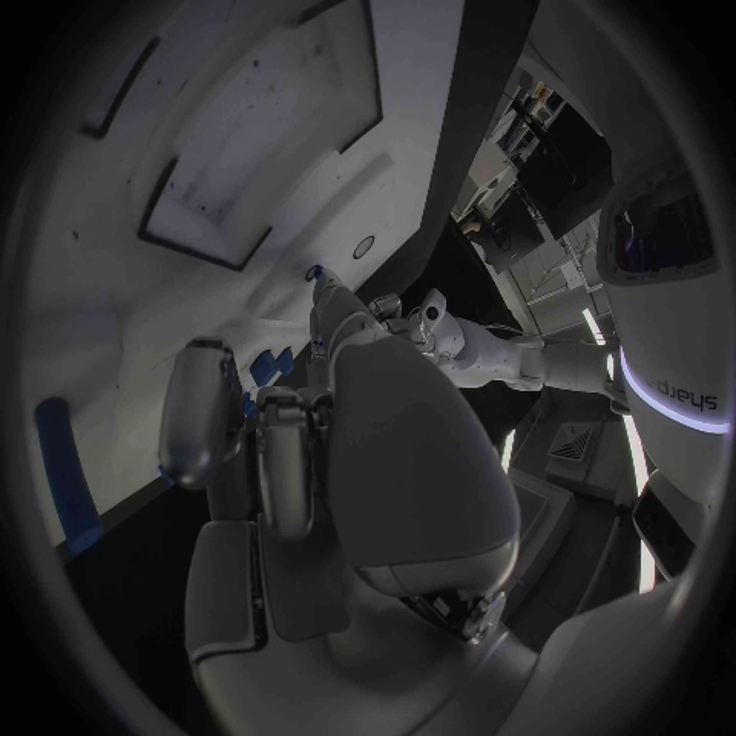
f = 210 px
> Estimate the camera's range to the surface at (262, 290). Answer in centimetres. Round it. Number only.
11
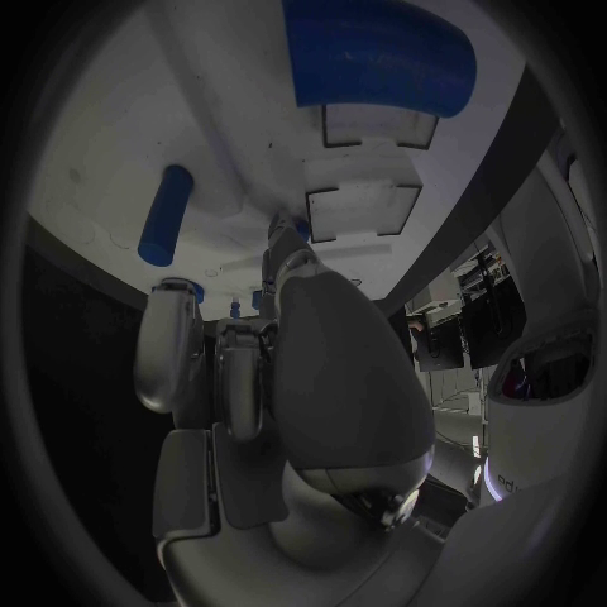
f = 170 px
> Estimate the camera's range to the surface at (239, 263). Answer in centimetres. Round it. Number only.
17
